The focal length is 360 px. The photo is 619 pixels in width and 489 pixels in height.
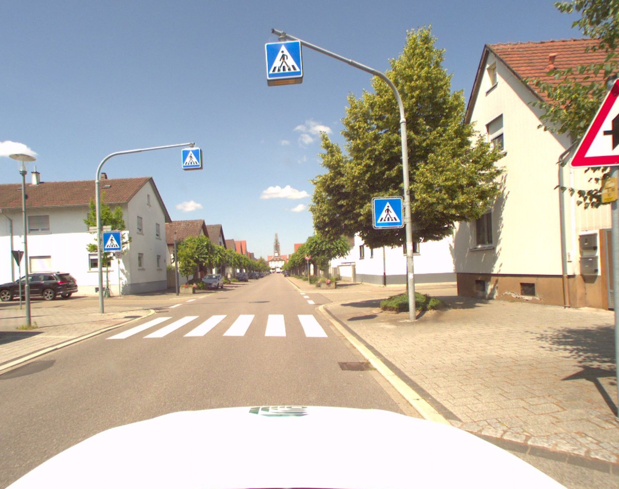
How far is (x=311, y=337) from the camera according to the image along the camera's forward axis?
8269 mm

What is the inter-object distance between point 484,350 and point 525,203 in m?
6.73

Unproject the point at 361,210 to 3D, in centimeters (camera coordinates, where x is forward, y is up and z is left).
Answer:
(1124, 100, -150)

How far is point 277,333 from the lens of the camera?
342 inches

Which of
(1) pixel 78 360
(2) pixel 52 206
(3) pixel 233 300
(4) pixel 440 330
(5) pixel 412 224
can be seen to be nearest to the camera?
(1) pixel 78 360

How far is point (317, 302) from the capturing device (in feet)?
55.2

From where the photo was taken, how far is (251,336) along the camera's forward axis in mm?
8199

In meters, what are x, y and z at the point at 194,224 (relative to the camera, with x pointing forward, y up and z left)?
(47.74, 2.61, 15.95)

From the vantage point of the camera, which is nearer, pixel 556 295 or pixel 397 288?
pixel 556 295

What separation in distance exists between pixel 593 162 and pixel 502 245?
9.80 meters

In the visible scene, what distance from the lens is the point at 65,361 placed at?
6.18 meters

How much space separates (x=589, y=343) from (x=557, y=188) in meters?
2.88

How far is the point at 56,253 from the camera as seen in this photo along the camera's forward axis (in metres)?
24.3

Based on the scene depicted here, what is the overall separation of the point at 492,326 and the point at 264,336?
5110mm

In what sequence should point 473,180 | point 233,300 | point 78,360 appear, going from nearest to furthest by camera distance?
point 78,360, point 473,180, point 233,300

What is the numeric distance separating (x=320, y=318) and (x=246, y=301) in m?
7.56

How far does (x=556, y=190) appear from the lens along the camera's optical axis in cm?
527

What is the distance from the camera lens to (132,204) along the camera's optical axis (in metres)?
25.8

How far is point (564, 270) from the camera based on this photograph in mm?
9789

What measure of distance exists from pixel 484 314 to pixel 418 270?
661 inches

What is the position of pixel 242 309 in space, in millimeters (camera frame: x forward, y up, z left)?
(14059, -2589, 2782)

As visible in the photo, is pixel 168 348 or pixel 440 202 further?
pixel 440 202

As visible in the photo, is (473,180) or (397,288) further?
(397,288)
